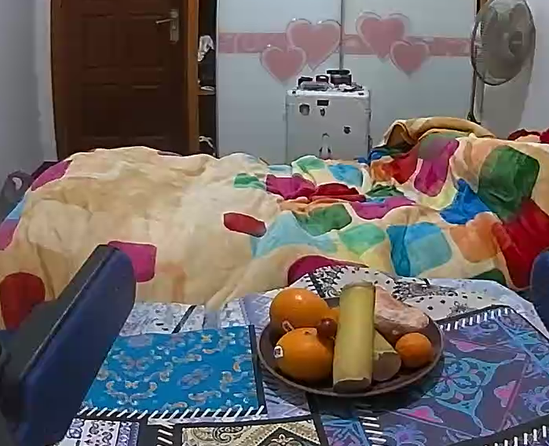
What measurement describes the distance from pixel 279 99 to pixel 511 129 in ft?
3.82

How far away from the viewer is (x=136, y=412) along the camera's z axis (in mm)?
431

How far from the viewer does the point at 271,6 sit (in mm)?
2113

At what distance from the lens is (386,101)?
7.612ft

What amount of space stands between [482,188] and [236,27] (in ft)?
5.15

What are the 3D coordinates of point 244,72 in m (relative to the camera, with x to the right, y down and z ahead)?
(-0.149, -0.706, 2.214)

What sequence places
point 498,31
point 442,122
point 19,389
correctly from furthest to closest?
point 498,31
point 442,122
point 19,389

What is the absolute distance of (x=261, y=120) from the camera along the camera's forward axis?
7.546 feet

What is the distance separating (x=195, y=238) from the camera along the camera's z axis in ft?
2.74

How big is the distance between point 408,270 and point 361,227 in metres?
0.13

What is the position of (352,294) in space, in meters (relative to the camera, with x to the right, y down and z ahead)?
(0.074, 0.072, 0.468)

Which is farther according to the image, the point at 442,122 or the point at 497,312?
the point at 442,122

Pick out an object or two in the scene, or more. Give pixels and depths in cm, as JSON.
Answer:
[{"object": "dark round plate", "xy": [268, 361], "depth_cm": 48.4}, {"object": "rumpled multicoloured blanket", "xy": [334, 211], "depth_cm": 99.8}, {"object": "fan", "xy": [503, 38], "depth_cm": 176.8}, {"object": "long yellow-green stalk", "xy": [353, 337], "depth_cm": 43.9}, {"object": "pinkish-brown tuber", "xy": [398, 317], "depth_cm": 49.7}]

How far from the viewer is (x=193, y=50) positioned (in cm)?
210.5

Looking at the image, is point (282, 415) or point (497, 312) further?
point (497, 312)

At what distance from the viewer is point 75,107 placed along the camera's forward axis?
270.8 cm

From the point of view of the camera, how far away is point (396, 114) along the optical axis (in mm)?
2348

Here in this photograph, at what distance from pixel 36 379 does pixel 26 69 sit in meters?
2.85
